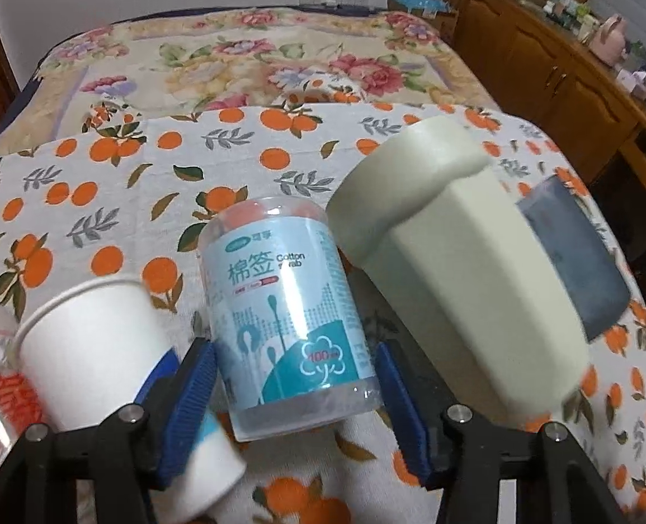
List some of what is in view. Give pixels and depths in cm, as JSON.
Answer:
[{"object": "white paper cup", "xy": [100, 333], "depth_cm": 9.4}, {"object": "light blue label", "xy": [288, 310], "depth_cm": 10.6}]

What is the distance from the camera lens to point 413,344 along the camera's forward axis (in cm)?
18.1

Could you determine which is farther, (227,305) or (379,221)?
(379,221)

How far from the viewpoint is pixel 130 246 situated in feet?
0.583

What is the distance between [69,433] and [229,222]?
0.088 metres

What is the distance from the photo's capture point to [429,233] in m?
0.129

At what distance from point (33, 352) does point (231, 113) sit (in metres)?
0.222

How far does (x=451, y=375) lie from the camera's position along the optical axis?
0.462ft

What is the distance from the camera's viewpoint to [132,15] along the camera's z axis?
1.307 m

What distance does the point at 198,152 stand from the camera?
0.727 ft

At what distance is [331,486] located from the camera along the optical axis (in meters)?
0.136

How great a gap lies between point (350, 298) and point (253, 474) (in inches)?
3.72

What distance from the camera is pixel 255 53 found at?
30.93 inches

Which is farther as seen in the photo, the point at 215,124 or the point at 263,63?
the point at 263,63

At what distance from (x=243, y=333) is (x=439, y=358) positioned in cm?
8.8

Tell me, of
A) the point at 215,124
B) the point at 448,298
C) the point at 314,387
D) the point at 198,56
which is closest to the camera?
the point at 314,387

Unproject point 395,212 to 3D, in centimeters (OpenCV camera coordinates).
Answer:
(2.9, -1.9, 13.2)

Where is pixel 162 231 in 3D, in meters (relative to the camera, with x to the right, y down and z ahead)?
(-0.094, -0.018, 0.186)
